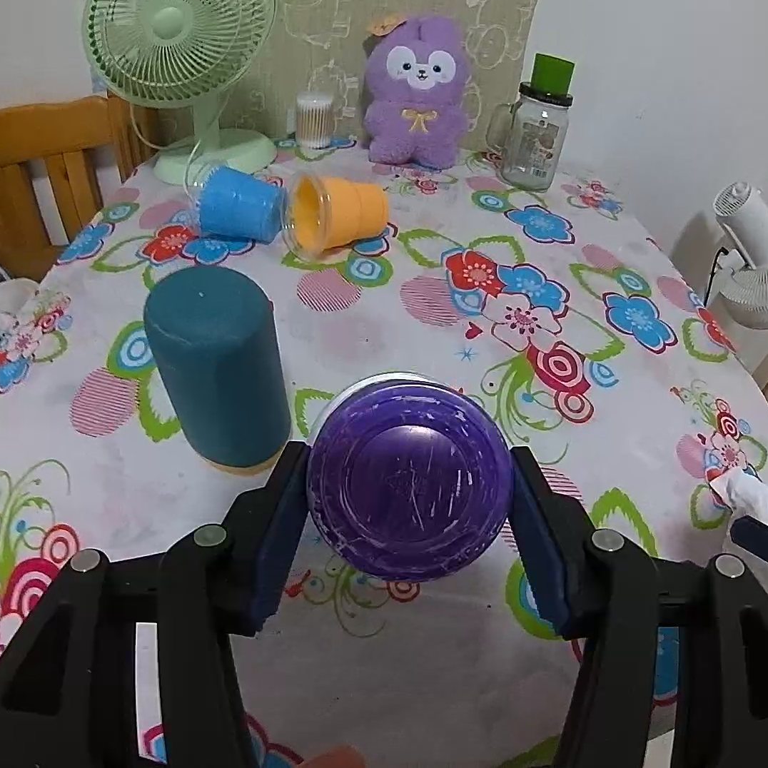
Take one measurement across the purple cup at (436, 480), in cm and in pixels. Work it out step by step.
Actual size ≈ 5.0 cm
Edges: (308, 469), (513, 487)
Size in the image = √((513 - 308)² + (487 - 469)²) = 206 px
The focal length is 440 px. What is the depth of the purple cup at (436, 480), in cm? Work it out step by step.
Distance = focal length × actual size / size in the image = 440 × 5.0 / 206 = 10.7 cm
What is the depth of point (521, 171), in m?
0.538
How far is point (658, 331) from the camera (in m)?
0.367
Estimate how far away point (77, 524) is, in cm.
18.4
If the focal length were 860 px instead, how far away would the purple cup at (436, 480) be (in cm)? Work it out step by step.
Distance = focal length × actual size / size in the image = 860 × 5.0 / 206 = 20.9 cm
